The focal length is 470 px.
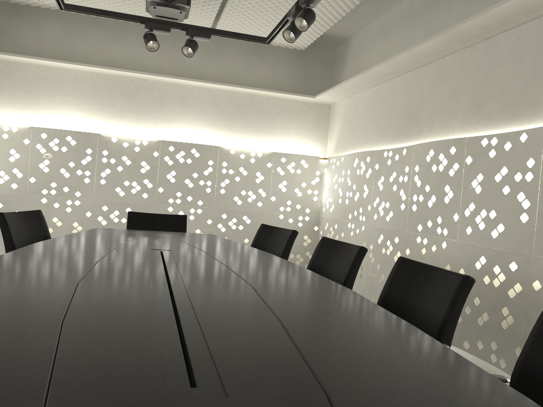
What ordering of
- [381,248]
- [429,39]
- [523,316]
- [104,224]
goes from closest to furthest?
1. [523,316]
2. [429,39]
3. [381,248]
4. [104,224]

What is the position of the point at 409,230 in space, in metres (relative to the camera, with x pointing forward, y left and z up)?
(3.49, -1.02, -0.20)

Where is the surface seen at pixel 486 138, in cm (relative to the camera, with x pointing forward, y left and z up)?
(278, -127, 39)

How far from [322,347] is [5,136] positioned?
4.54 meters

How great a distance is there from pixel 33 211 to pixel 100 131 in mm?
2218

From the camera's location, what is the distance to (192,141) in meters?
4.99

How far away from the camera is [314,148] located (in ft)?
17.5

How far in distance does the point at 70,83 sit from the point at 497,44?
12.5 ft

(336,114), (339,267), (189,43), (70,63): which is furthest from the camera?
(336,114)

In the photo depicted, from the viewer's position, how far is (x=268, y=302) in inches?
51.9

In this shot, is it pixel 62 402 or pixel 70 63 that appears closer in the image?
pixel 62 402

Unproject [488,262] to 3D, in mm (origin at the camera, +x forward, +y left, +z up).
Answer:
(2649, -1220, -333)

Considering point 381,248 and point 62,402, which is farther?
point 381,248

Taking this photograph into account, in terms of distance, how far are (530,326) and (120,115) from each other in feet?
13.2

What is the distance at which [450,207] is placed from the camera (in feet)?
9.97

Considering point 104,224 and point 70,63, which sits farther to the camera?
point 104,224

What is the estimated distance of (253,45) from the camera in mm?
5110

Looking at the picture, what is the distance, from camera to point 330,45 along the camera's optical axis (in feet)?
17.3

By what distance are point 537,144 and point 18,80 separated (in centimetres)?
444

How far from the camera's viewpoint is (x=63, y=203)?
15.0ft

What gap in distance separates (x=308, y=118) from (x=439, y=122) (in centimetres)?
216

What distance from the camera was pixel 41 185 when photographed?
4500 millimetres

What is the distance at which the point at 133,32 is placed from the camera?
15.7 ft
